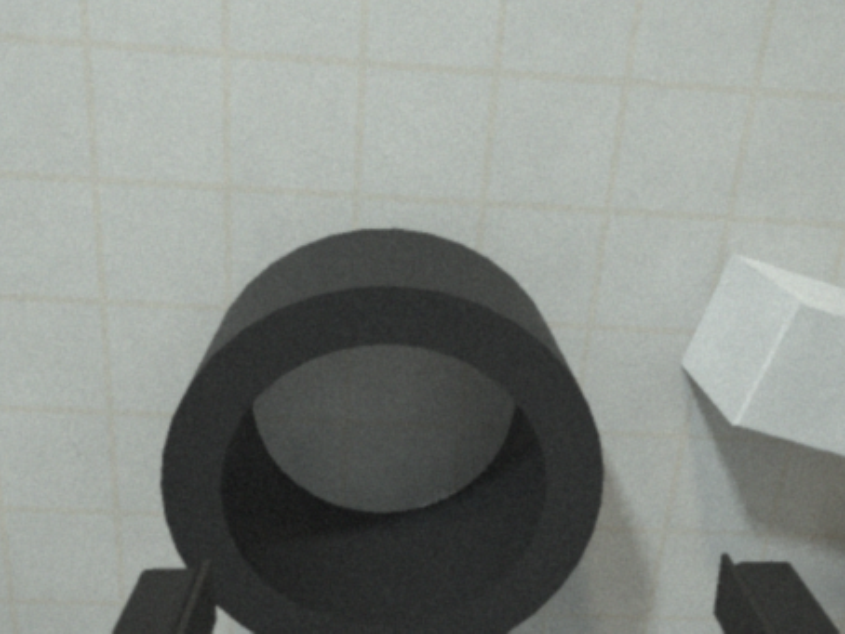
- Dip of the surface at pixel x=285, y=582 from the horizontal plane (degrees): 89
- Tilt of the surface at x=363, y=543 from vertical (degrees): 0
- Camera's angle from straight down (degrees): 21
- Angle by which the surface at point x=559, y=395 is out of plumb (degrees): 90
